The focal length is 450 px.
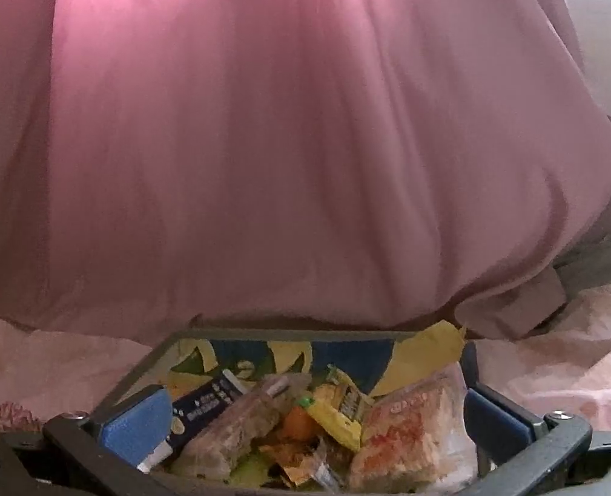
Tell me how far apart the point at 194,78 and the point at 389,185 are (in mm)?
358

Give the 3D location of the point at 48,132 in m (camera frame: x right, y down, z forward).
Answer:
(-0.432, -0.202, 0.658)

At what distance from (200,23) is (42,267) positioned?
53.0 centimetres

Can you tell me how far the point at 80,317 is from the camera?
2.179 feet

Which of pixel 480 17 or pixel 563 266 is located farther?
pixel 563 266

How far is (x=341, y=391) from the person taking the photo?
0.38 m

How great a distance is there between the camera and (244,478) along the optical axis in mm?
324

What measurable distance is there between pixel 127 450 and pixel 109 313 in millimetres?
639

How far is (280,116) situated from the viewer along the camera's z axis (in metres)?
0.63

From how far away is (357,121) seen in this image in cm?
51.5

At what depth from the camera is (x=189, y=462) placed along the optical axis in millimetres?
325

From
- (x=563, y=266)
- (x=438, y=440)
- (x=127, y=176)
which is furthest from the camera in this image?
(x=127, y=176)

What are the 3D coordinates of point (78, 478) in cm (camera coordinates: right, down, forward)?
(-4.3, 4.2, 6.8)

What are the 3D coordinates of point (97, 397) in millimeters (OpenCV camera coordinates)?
(-229, 160, 437)

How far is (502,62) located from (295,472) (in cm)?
49.1

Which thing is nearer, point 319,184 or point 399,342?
point 399,342

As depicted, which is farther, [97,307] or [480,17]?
[97,307]

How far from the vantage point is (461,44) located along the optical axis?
486mm

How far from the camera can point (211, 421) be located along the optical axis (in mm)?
384

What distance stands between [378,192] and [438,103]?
13.1cm

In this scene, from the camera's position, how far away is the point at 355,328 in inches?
23.26

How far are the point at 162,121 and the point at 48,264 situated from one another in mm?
356

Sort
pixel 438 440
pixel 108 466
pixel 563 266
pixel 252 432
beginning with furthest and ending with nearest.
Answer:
1. pixel 563 266
2. pixel 252 432
3. pixel 438 440
4. pixel 108 466
